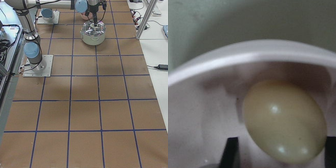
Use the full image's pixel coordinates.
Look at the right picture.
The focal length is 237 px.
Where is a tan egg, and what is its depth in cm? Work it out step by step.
Pixel: (284, 121)
Opposite edges: (247, 93), (321, 150)
Span in the image = √((321 - 247)² + (150 - 93)²) = 93 px
Physical span ≈ 5.2 cm
Depth = focal length × physical span / span in the image = 237 × 5.2 / 93 = 13.3 cm
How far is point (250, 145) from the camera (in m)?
0.171
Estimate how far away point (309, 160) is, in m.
0.133
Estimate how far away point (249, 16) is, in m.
0.140
